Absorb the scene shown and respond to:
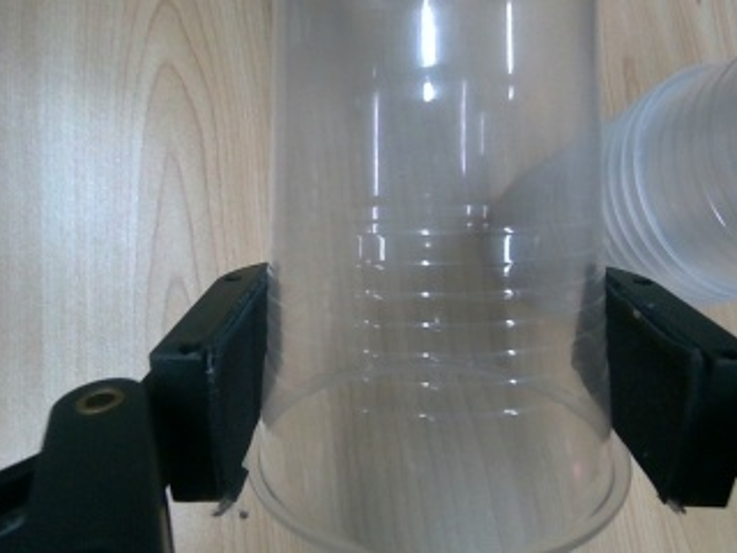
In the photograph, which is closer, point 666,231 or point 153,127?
point 666,231

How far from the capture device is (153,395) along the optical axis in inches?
2.78

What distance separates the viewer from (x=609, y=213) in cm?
14.2

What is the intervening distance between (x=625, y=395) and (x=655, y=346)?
12 millimetres

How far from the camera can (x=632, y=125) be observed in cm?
14.3

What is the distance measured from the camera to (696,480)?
72 millimetres

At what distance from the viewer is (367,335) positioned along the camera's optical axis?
80 mm

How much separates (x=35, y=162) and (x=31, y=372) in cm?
7.7

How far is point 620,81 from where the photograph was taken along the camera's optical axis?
0.251 meters

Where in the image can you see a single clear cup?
(434,231)

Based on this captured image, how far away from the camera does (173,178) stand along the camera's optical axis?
0.198 metres

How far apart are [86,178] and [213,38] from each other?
0.254 ft

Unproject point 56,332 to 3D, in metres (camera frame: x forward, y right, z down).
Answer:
(0.182, -0.112, 0.020)

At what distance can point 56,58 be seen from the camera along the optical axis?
0.195m

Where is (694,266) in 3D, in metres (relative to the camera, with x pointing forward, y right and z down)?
(0.133, 0.088, -0.003)

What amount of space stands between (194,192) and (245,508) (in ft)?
0.400

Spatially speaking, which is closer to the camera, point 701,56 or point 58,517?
point 58,517
